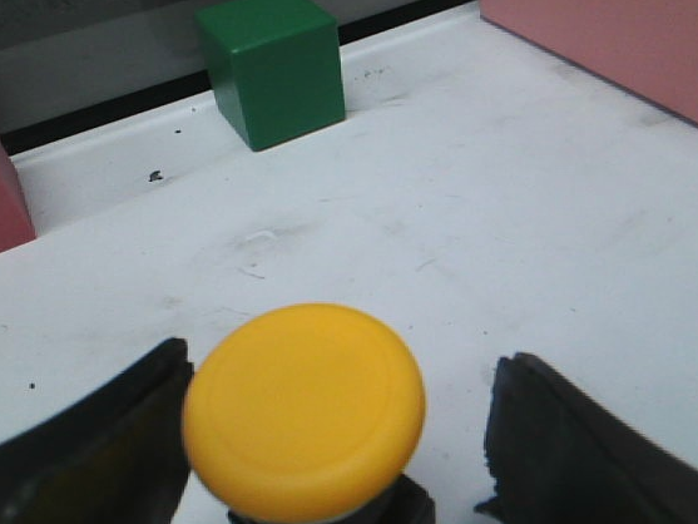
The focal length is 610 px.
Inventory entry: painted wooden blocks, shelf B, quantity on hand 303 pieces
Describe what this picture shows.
A rounded orange-yellow object sits between two dark, blurry gripper fingers over a scuffed white surface, with a green block and pink objects farther back.
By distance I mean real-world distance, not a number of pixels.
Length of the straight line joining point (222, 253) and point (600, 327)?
14 centimeters
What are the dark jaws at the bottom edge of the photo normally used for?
Gripping and holding objects
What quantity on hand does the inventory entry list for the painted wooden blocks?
303 pieces
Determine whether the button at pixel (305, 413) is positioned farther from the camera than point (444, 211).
no
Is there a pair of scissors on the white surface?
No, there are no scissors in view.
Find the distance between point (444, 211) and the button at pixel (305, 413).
16 centimeters
